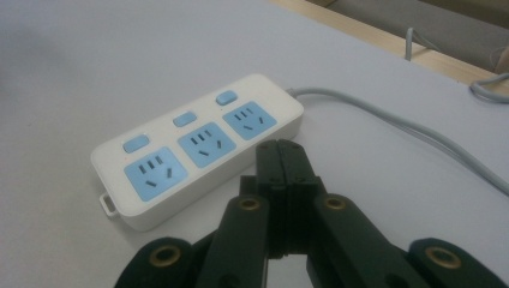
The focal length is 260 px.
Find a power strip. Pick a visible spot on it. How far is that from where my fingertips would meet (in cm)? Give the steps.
Where the fingertips would meet: pixel (274, 159), depth ≈ 11.2 cm
Power strip: pixel (168, 160), depth ≈ 19.0 cm
Ahead = object depth − fingertip depth = 19.0 − 11.2 = 7.8 cm
Right of the fingertips ≈ -7.1 cm
Down from the fingertips ≈ 0.5 cm
Total distance = √(ahead² + right² + down²) = √(7.8² + (-7.1)² + 0.5²) = 10.6 cm
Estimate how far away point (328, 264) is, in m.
0.064
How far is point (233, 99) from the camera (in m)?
0.233
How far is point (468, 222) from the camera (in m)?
0.204
